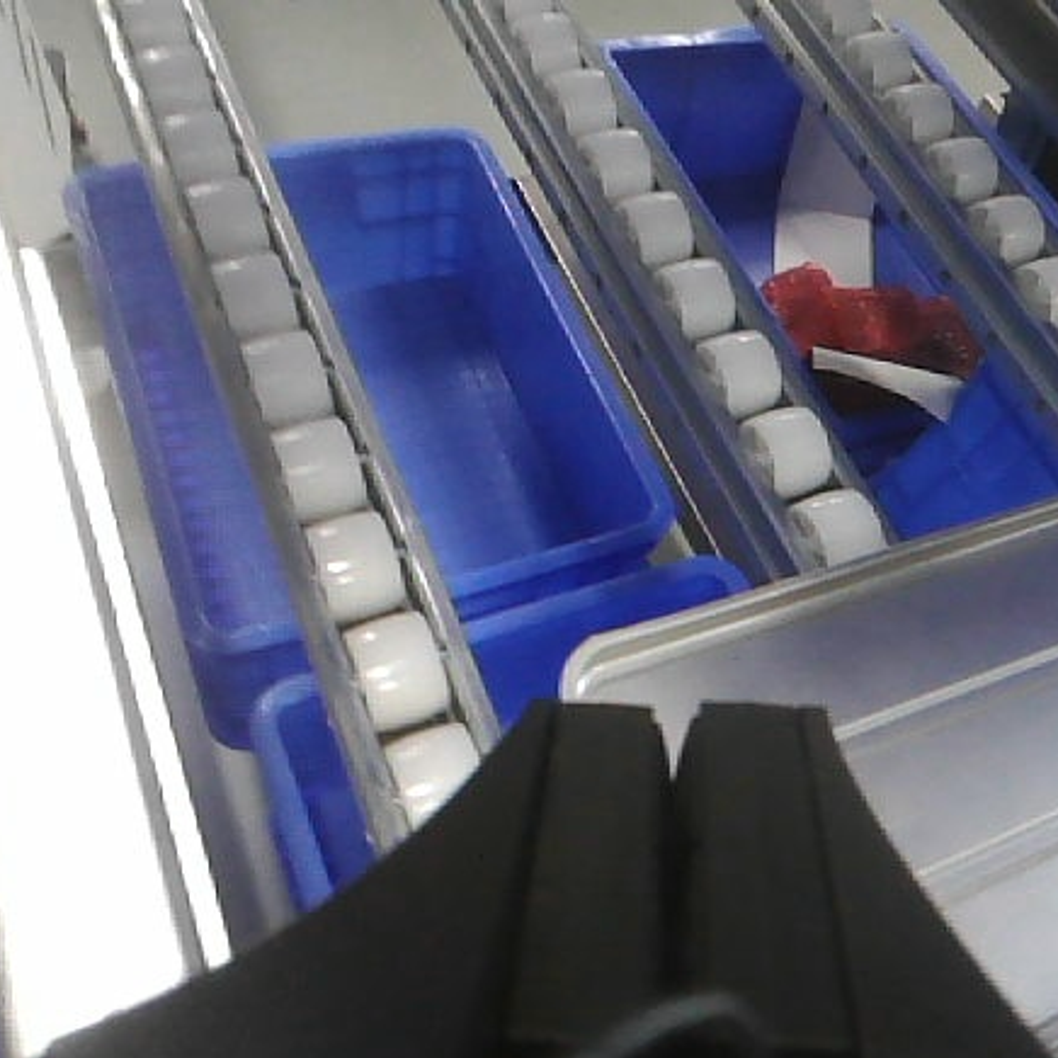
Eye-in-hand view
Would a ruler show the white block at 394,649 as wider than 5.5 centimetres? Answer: nope
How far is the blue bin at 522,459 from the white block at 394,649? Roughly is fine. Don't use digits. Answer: sixty-two centimetres
